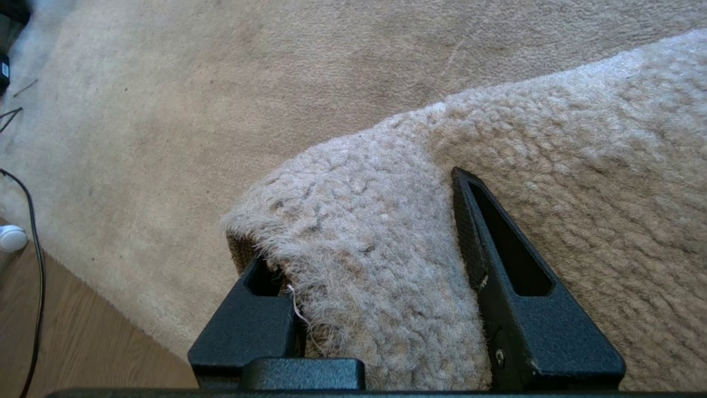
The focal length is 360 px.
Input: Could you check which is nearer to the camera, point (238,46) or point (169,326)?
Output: point (169,326)
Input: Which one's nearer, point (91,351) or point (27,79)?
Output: point (91,351)
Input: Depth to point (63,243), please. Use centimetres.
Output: 73.8
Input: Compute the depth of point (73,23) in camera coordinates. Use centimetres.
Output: 103.0
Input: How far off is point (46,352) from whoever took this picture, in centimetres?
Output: 66.6
